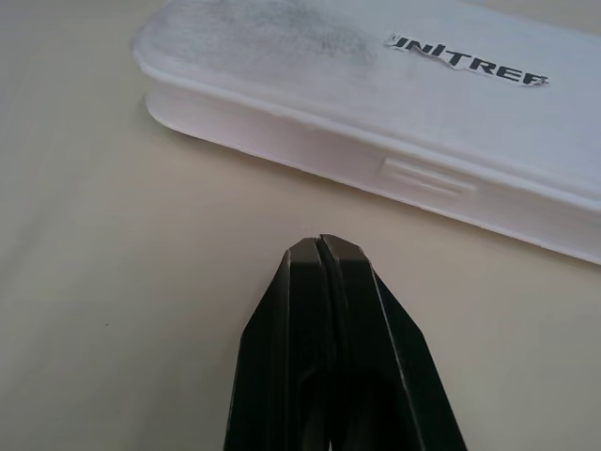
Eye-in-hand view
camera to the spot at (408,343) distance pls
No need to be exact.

61 mm

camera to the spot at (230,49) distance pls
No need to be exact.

118 mm

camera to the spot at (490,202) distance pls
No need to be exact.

111 mm

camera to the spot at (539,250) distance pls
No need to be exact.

124 mm

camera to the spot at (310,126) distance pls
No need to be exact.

109 mm

